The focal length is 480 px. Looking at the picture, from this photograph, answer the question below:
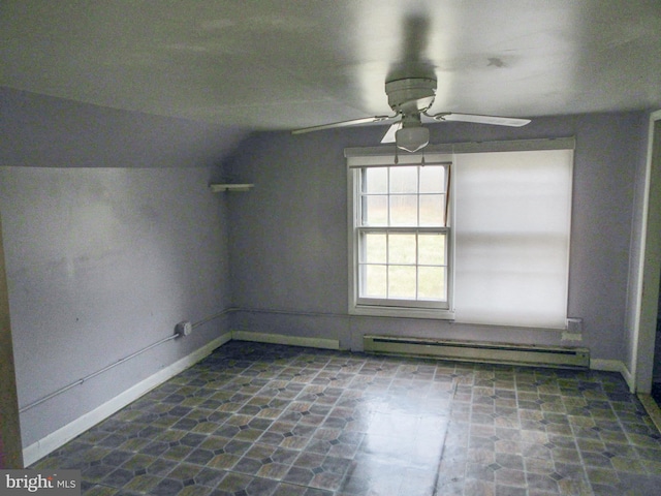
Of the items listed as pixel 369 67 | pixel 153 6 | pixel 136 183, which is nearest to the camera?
pixel 153 6

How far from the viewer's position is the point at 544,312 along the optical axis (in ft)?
14.5

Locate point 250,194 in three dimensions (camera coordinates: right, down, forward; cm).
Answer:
(-86, -57, 522)

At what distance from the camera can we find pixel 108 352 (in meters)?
3.70

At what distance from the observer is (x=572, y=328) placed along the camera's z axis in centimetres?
437

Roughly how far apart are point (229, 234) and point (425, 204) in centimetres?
214

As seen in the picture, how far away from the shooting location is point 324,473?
2910 mm

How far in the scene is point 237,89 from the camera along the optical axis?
2672mm

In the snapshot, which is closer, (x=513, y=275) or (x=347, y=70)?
(x=347, y=70)

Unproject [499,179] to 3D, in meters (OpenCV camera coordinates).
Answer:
(1.53, -0.62, 4.40)

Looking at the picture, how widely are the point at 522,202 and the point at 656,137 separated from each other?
3.62ft

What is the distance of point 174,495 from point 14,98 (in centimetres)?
228

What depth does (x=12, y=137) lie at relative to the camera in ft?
8.87

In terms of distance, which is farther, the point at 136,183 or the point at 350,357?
the point at 350,357

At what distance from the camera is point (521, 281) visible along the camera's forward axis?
4.45 m

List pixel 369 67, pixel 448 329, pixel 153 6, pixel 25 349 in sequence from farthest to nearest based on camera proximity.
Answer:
pixel 448 329
pixel 25 349
pixel 369 67
pixel 153 6

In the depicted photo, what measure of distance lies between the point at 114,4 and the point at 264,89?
1322mm

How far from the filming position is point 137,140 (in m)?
3.55

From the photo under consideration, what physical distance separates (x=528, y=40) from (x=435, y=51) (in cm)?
36

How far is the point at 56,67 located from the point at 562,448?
354cm

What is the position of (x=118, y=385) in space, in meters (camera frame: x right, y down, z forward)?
(-1.67, 1.08, 3.81)

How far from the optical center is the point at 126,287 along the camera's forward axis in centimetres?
388
